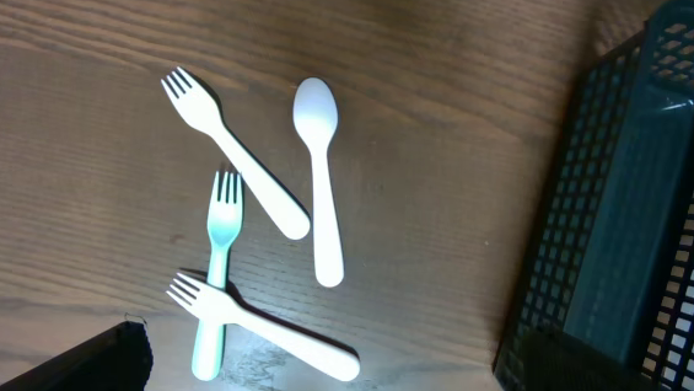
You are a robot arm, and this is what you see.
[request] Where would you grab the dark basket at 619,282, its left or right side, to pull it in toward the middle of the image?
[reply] Left
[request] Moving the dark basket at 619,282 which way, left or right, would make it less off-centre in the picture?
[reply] Left
